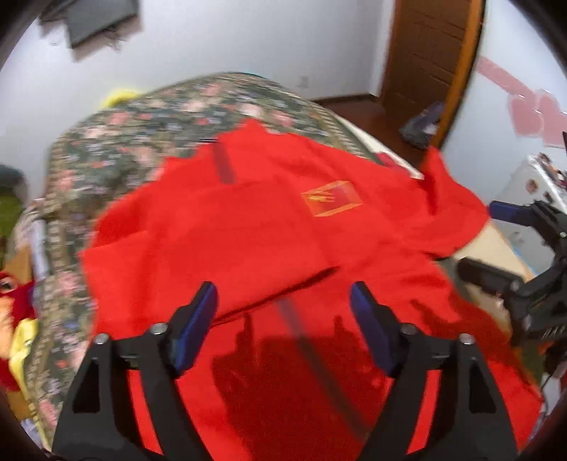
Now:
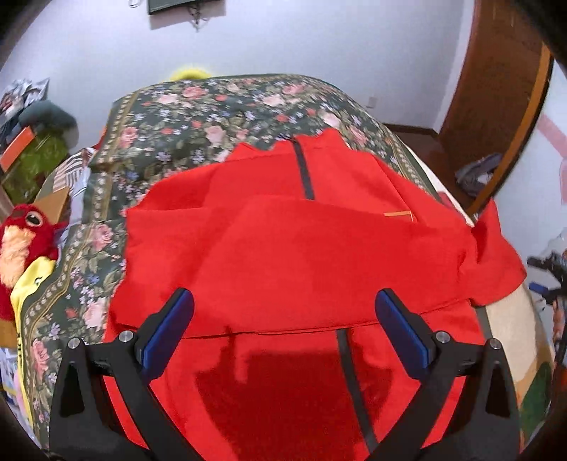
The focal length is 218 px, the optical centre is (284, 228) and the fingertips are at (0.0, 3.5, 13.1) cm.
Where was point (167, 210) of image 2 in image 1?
[113, 241]
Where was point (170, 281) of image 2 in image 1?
[130, 307]
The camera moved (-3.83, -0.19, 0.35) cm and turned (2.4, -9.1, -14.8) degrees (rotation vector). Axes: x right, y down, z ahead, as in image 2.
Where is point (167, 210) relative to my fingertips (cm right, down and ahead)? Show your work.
Same point in image 1: (113, 241)
Lens distortion: too large to triangulate
Estimated depth ≈ 29.3 cm
Right of the camera ≈ -17.6 cm
Down from the camera ≈ -2.8 cm
Offset = (right, down, depth) − fingertips = (-17.6, -2.8, 29.3) − (0.0, 3.5, 13.1) = (-17.6, -6.3, 16.2) cm
Would the fingertips close on that exact spot? no
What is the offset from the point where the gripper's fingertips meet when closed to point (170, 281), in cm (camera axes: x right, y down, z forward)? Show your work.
Same point in image 1: (130, 307)
Lens distortion: too large to triangulate
Estimated depth ≈ 22.2 cm
Right of the camera ≈ -13.1 cm
Down from the camera ≈ 6.1 cm
Offset = (right, down, depth) − fingertips = (-13.1, 6.1, 22.2) − (0.0, 3.5, 13.1) = (-13.1, 2.6, 9.1) cm
Would the fingertips close on that exact spot? no
